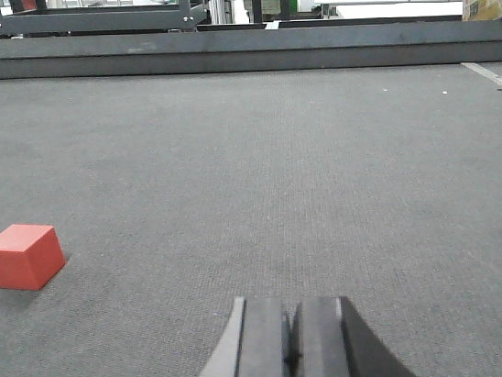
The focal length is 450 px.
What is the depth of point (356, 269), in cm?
34.5
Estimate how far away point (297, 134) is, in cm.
61.0
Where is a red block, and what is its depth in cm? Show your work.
Position in the image: (28, 256)
Opposite edges: (29, 225), (29, 289)
Size in the image = 289 - 225 = 64 px
True size ≈ 5.0 cm
Depth = focal length × true size / size in the image = 450 × 5.0 / 64 = 35.2 cm
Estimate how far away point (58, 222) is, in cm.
42.6
